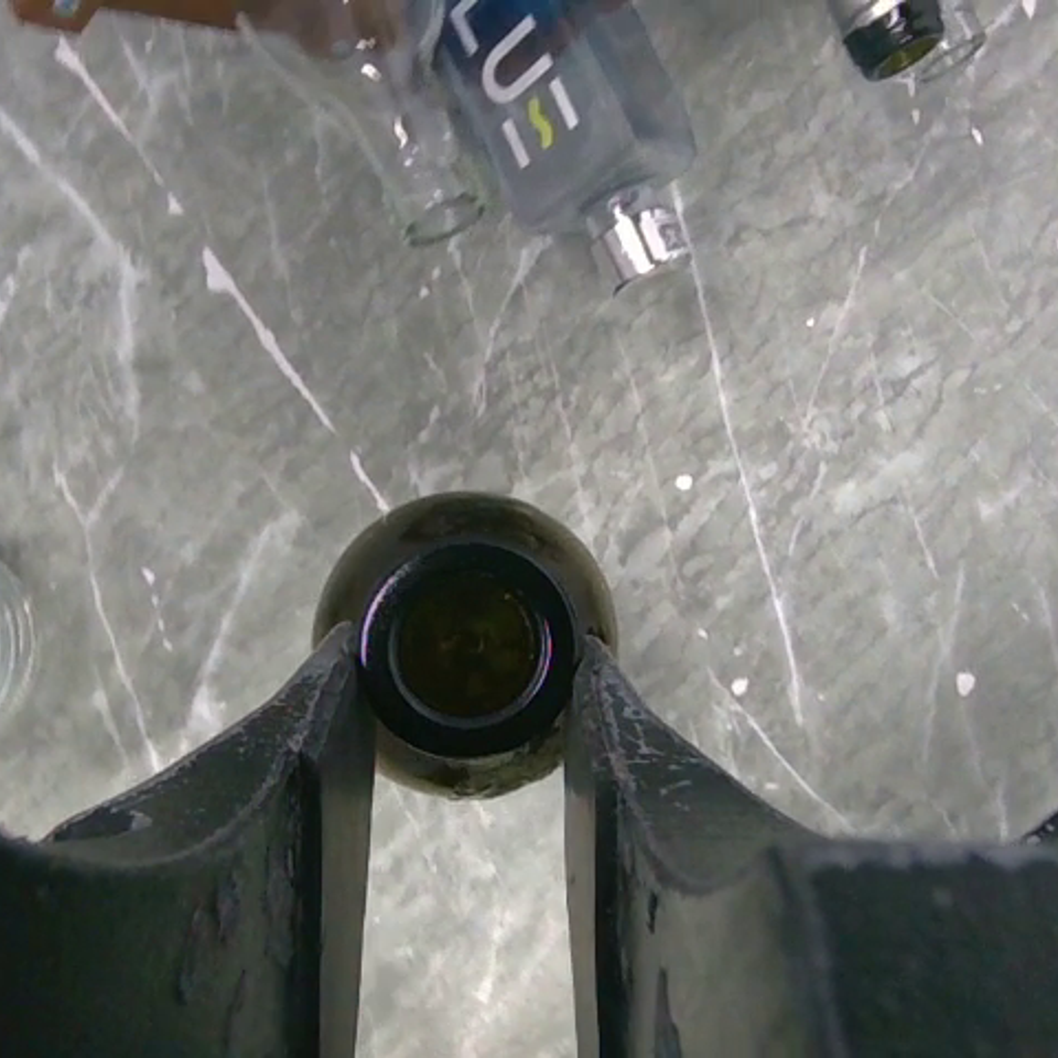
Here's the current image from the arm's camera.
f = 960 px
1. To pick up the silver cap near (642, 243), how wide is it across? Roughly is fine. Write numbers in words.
three centimetres
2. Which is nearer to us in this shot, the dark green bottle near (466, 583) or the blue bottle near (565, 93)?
the dark green bottle
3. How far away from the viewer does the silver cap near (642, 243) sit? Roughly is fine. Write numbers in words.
thirty-six centimetres
